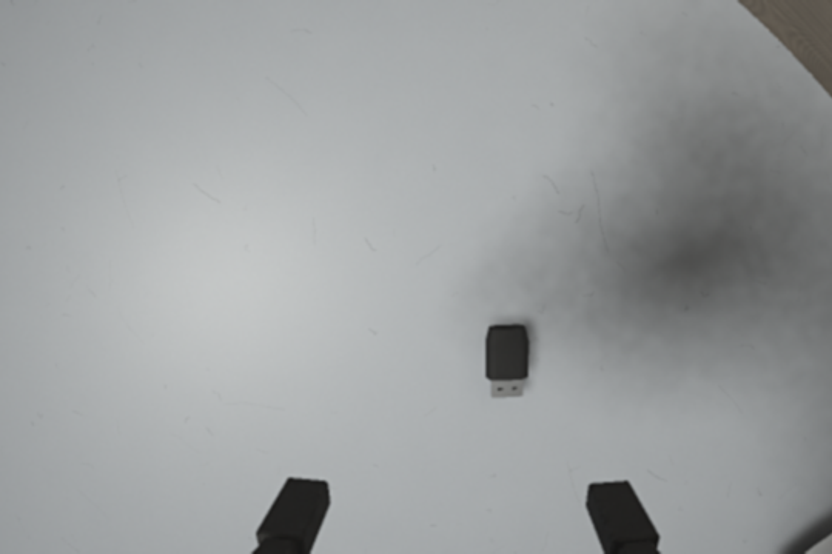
(1) Which of these is nearer to the robot's fingertips: the plug or the surface at (x=378, y=40)?
A. the plug
B. the surface at (x=378, y=40)
Solution: A
(2) how do i move the hand so it points straight at the surface at (x=96, y=113), left/right and up/down
A. 175 millimeters to the right, 116 millimeters up
B. 175 millimeters to the left, 116 millimeters up
C. 175 millimeters to the right, 116 millimeters down
D. 175 millimeters to the left, 116 millimeters down
Solution: B
(3) How far left or right of the fingertips is the surface at (x=239, y=514)?
A. 116 millimeters to the left
B. 116 millimeters to the right
Solution: A
(4) To get the surface at (x=239, y=514) straight ahead of the gripper, up or down in its camera view?
A. down
B. up
Solution: A
(5) What forward advance puts the fingertips level with the surface at (x=96, y=113)?
A. 101 millimeters
B. 69 millimeters
C. 47 millimeters
Solution: A
(6) How far forward along the gripper's axis does the surface at (x=239, y=514) sit relative to the gripper's fingertips?
A. 107 millimeters
B. 66 millimeters
Solution: A
